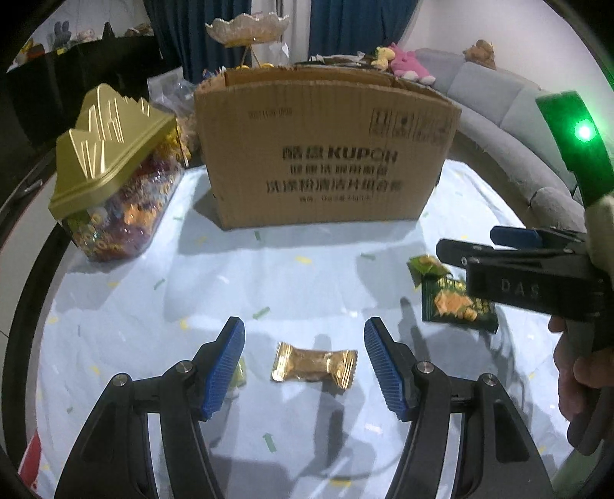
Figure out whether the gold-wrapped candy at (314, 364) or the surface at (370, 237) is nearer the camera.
gold-wrapped candy at (314, 364)
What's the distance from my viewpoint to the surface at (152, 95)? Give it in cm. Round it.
28
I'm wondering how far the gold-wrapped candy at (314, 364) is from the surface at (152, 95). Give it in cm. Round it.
49
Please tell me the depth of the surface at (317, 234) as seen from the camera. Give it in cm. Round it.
24
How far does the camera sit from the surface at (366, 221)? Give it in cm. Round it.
26
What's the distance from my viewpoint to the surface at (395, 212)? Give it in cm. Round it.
25
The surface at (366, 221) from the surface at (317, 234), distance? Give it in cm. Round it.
6
